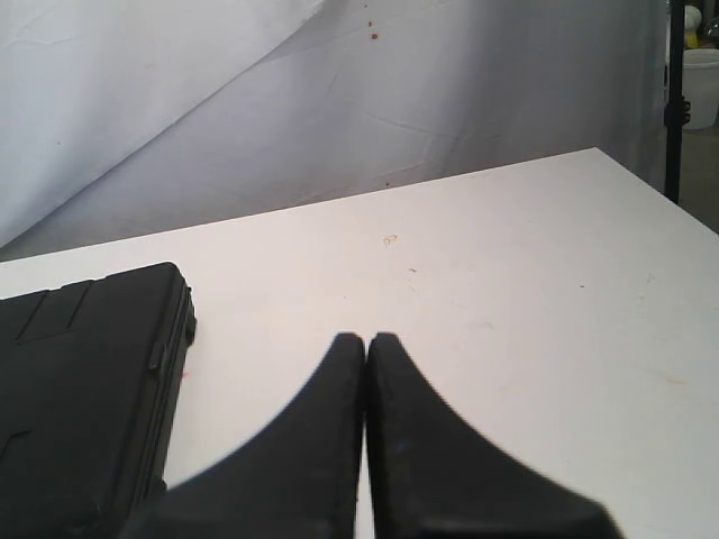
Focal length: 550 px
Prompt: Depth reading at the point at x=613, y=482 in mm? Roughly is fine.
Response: Its depth is about 319mm.

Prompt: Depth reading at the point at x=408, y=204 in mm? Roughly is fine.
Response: Its depth is about 667mm.

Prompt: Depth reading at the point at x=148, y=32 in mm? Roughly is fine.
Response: Its depth is about 860mm.

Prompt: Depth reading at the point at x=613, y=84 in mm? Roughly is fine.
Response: Its depth is about 950mm.

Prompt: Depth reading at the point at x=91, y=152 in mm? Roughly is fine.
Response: Its depth is about 942mm.

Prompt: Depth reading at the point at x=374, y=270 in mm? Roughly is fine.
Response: Its depth is about 554mm.

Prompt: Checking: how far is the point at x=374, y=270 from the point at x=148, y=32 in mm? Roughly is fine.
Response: Close to 578mm.

